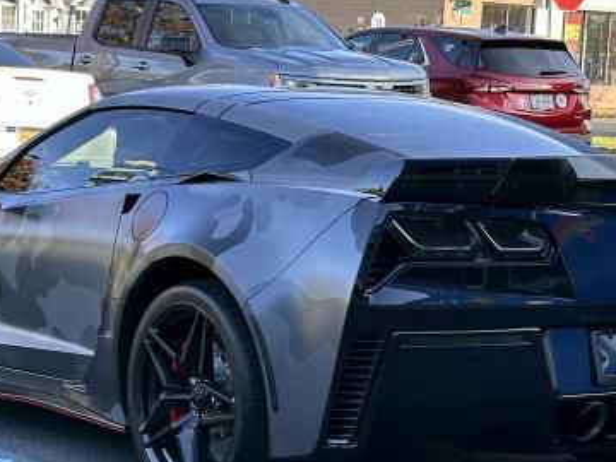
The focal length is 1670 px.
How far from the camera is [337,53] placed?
1606cm

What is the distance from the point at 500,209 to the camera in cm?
511

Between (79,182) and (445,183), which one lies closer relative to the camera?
(445,183)

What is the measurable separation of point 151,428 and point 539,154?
5.37 feet

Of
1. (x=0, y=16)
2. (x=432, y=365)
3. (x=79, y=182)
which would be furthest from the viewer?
(x=0, y=16)

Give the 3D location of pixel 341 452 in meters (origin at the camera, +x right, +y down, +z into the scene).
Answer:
(0.10, 0.67, 5.05)

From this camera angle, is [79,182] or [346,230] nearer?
[346,230]

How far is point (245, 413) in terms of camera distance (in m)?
5.16

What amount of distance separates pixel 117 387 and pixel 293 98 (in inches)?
49.4

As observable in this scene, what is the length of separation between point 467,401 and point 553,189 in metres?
0.71

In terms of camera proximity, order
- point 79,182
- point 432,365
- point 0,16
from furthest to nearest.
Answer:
point 0,16 > point 79,182 > point 432,365

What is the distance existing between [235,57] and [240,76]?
0.44 m

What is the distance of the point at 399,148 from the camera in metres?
5.61

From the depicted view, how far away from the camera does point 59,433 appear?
658 cm

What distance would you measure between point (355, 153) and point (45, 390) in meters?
1.59

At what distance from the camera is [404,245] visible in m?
4.99

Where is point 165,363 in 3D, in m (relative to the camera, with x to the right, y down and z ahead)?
(-0.48, 0.44, 5.56)

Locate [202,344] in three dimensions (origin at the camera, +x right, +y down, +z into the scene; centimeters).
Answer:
(-34, 37, 546)

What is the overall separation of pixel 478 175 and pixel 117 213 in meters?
1.47

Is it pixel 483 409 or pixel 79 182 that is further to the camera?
pixel 79 182

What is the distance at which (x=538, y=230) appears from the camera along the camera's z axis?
5.16 meters

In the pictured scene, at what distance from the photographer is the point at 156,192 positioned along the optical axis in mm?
5770

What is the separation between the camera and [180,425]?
5556 millimetres
